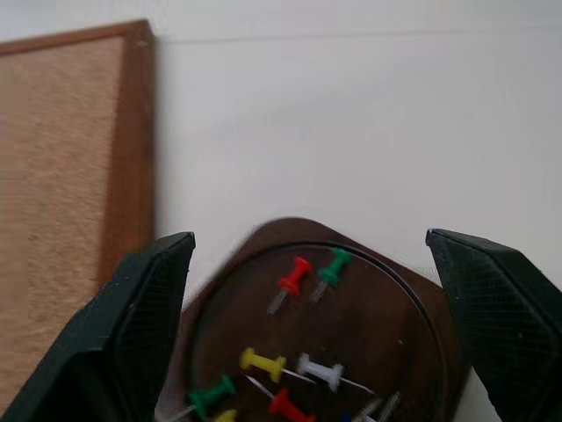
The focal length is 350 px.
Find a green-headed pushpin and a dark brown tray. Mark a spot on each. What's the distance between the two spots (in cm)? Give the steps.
Green-headed pushpin: pixel (328, 274), depth ≈ 13.4 cm
Dark brown tray: pixel (367, 325), depth ≈ 12.4 cm
Difference in the image plane ≈ 2.1 cm
Depth difference = 13.4 − 12.4 = 1.0 cm
Straight-line distance = √(difference in the image plane² + depth difference²) = √(2.1² + 1.0²) = 2.3 cm
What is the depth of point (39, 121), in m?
0.20
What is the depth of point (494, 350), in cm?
7.2
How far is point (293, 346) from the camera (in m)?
0.12
